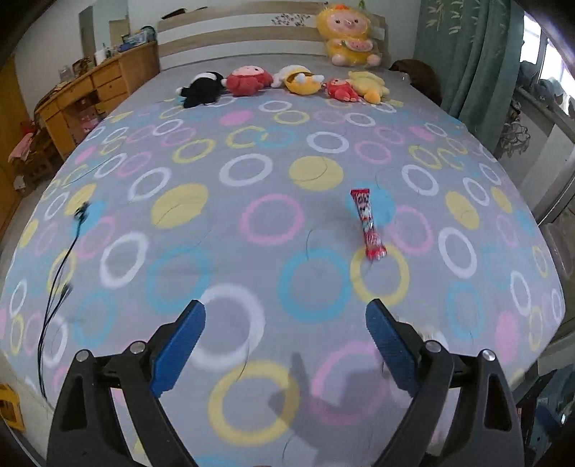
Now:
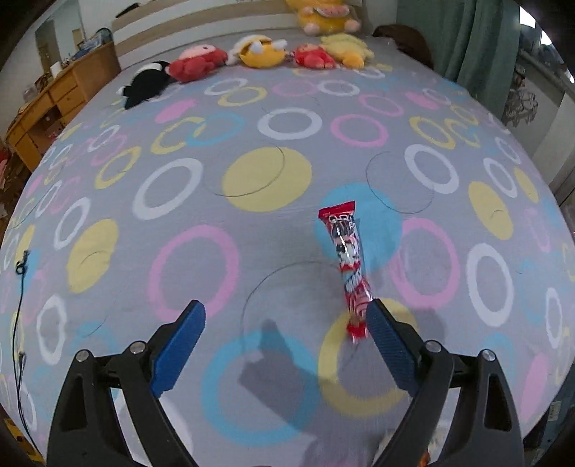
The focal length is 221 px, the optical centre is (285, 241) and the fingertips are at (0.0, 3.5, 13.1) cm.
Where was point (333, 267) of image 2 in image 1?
[356, 222]
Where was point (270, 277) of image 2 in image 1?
[322, 223]
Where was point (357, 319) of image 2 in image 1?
[371, 246]
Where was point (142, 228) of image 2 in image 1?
[230, 191]
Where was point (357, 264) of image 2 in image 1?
[370, 218]
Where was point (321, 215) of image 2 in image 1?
[351, 193]
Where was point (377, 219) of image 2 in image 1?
[381, 202]
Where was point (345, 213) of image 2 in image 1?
[364, 193]
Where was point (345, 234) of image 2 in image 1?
[365, 202]
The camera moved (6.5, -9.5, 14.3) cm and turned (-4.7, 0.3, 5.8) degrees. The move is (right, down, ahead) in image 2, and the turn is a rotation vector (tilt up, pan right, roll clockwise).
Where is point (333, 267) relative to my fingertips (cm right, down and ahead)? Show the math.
In image 1: (356, 222)
Lens distortion: small
With the camera's turn undone = (356, 222) rotated by (4.7, -0.3, -5.8) degrees = (352, 197)
Disparity in y = 197 - 267 = -70 px
Pixels from centre = 197 - 241 = -44 px
Depth = (focal length · move down - pixels from centre · move ahead) / disparity = (221 · (-9.5) - (-44) · 14.3) / (-70) = (-2099.5 - (-629.2)) / (-70) = -1470.3 / (-70) = 21.0 cm
Right of the camera = (x - centre x) · depth / focal length = (333 - 285) · 21.0 / 221 = 4.6 cm
Down from the camera = (y - centre y) · depth / focal length = (267 - 241) · 21.0 / 221 = 2.5 cm
From the fingertips = (right, down, depth) - fingertips = (4.6, 2.5, 21.0) - (0.0, 3.5, 13.1) = (4.6, -1.0, 7.9) cm
Between the fingers? no
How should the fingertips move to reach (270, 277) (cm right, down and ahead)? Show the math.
In image 1: (322, 223)
Lens distortion: small
With the camera's turn undone = (322, 223) rotated by (4.7, -0.3, -5.8) degrees = (318, 201)
Disparity in y = 201 - 277 = -76 px
Pixels from centre = 201 - 241 = -40 px
Depth = (focal length · move down - pixels from centre · move ahead) / disparity = (221 · (-9.5) - (-40) · 14.3) / (-76) = (-2099.5 - (-572)) / (-76) = -1527.5 / (-76) = 20.1 cm
Right of the camera = (x - centre x) · depth / focal length = (270 - 285) · 20.1 / 221 = -1.4 cm
Down from the camera = (y - centre y) · depth / focal length = (277 - 241) · 20.1 / 221 = 3.3 cm
From the fingertips = (right, down, depth) - fingertips = (-1.4, 3.3, 20.1) - (0.0, 3.5, 13.1) = (-1.4, -0.2, 7.0) cm
Between the fingers? no
